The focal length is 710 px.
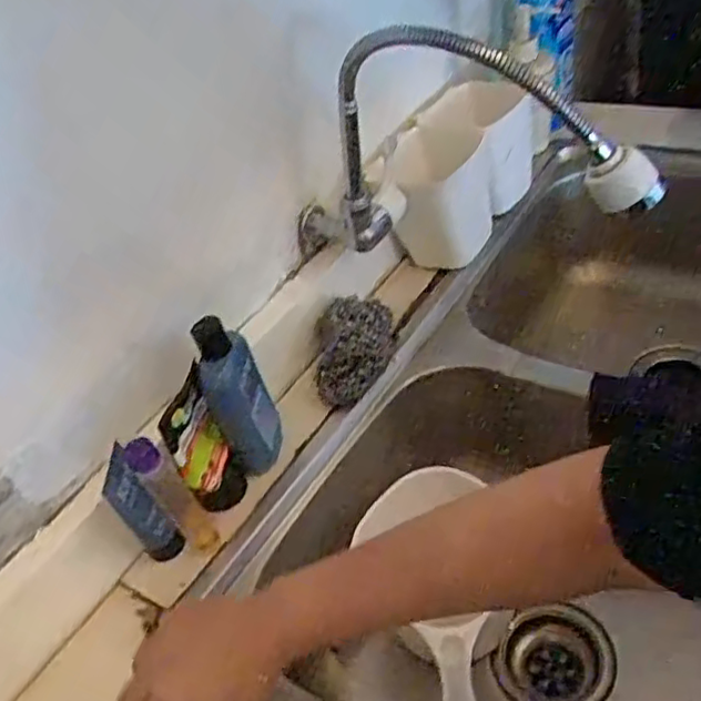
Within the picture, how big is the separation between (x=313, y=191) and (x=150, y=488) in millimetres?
327

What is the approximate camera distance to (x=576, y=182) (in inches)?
34.64

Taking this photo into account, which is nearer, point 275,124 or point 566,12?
point 275,124

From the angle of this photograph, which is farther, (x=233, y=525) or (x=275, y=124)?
(x=275, y=124)

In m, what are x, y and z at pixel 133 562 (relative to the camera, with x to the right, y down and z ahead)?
(-0.186, 0.182, 0.613)

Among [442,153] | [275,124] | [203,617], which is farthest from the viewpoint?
[442,153]

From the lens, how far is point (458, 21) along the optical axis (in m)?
1.12

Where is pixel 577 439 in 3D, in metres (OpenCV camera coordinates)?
(0.216, 0.085, 0.680)

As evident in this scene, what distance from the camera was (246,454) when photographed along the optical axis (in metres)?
0.63

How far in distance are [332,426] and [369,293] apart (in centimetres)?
17.3

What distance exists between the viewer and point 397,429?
0.73 m

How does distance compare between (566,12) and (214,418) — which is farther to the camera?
(566,12)

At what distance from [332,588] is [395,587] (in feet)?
0.12

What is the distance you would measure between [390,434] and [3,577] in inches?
14.62

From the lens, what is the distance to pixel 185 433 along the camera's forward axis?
0.57m

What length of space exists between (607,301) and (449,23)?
538 mm

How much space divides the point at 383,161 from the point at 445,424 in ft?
0.91

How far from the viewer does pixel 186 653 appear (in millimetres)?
479

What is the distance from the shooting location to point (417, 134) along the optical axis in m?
0.82

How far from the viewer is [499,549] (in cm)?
39.9

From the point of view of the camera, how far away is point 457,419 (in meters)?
0.71

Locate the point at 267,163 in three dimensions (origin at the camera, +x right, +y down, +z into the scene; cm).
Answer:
(-8.1, -18.2, 69.6)

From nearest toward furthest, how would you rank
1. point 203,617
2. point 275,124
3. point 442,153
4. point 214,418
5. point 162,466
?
point 203,617 → point 162,466 → point 214,418 → point 275,124 → point 442,153
